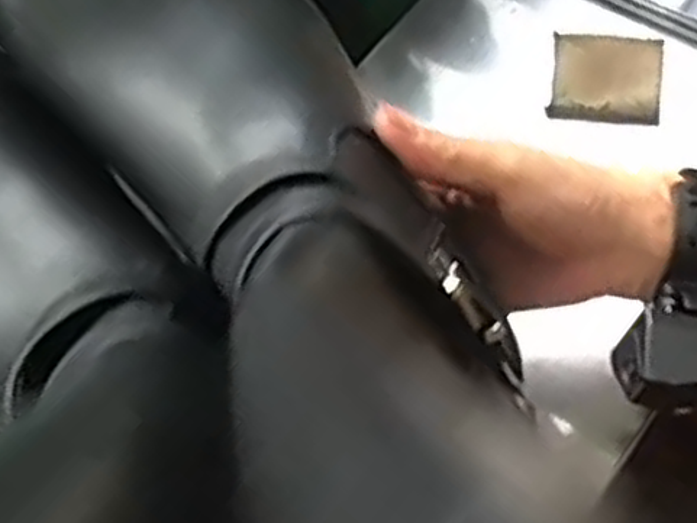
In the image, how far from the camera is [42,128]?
0.349 metres

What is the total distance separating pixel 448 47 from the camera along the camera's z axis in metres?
0.846

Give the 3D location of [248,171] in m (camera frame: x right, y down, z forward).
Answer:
(-0.028, -0.027, 0.314)

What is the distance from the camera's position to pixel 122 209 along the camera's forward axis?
0.346 m

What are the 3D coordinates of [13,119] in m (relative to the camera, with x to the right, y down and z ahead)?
(-0.102, -0.046, 0.346)

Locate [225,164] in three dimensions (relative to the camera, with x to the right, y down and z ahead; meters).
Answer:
(-0.035, -0.030, 0.321)

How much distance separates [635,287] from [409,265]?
151 mm

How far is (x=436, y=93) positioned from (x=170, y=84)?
1.787 feet

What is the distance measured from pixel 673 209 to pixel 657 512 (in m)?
0.219

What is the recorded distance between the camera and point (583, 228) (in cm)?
37.3

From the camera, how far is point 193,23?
0.336m

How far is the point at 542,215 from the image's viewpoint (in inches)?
14.42

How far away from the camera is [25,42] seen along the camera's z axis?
0.335 metres

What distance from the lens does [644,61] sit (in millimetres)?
515

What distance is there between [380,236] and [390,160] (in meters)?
0.066

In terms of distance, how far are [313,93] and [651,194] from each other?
0.141 m

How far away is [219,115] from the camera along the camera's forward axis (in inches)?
12.91
